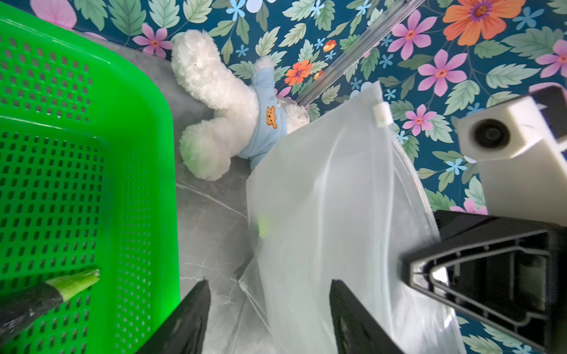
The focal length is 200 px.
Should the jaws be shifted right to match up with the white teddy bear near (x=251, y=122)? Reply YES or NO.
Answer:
NO
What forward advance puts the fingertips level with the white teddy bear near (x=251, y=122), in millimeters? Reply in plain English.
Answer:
The gripper's remaining advance to be level with the white teddy bear near (x=251, y=122) is 276 mm.
